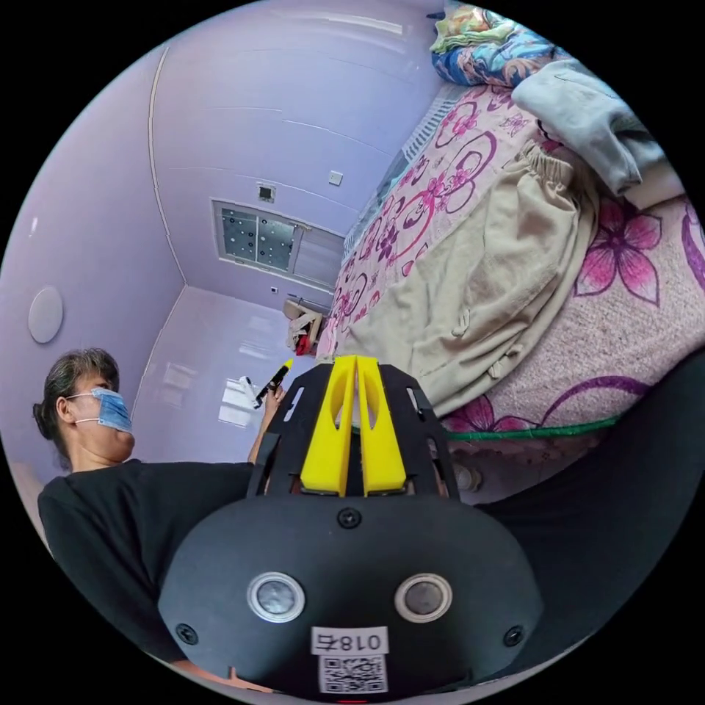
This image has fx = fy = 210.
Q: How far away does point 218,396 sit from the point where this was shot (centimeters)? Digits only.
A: 214.0
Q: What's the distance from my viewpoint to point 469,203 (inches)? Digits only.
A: 10.2
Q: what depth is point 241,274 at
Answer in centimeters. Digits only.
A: 209.0
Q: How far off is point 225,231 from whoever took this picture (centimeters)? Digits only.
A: 154.5
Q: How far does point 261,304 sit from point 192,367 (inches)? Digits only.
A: 48.7
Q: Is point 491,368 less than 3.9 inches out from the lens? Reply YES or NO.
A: NO.
